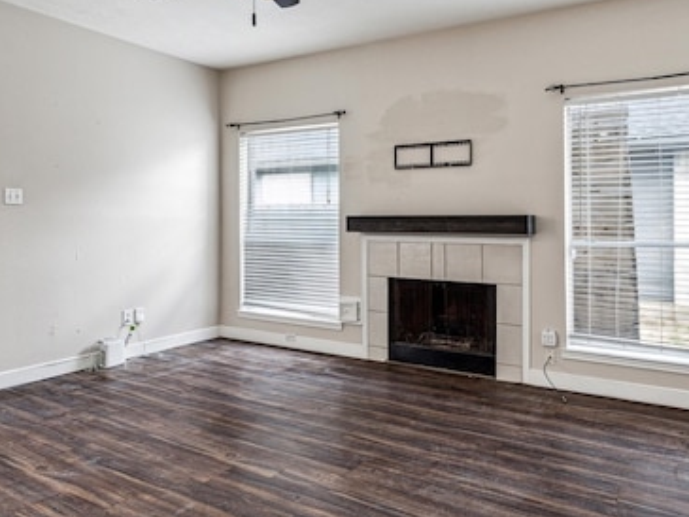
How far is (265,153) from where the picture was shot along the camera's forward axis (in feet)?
19.4

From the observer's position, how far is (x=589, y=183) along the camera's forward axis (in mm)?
4154

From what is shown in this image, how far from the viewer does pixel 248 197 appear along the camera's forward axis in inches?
239

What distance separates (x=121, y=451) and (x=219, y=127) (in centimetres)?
375

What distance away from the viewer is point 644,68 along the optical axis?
3.87 metres

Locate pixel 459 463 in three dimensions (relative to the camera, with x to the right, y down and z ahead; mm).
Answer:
(593, 1036, 3070)

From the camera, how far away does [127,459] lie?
3.20 metres

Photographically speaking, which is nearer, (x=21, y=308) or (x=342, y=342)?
(x=21, y=308)

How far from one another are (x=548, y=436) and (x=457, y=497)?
0.95m

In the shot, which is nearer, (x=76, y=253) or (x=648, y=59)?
(x=648, y=59)

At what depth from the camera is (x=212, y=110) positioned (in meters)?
6.05

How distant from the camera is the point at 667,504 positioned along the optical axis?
2.62 m

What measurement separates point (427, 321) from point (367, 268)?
2.29 feet

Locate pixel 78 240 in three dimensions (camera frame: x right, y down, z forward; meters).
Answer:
(-2.20, -0.16, 4.91)

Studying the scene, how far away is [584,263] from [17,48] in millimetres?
4521

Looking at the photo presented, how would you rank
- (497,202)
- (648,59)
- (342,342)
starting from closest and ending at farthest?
(648,59)
(497,202)
(342,342)

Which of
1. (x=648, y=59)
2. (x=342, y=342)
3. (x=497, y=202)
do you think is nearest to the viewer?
(x=648, y=59)

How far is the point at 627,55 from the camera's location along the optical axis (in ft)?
12.9

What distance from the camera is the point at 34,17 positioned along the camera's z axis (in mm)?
4450

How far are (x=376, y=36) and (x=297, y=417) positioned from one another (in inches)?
126

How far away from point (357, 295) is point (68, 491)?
2930 millimetres

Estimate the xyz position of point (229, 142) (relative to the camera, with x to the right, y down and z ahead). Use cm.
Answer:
(-121, -124, 612)

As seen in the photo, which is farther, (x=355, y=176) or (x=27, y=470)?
(x=355, y=176)
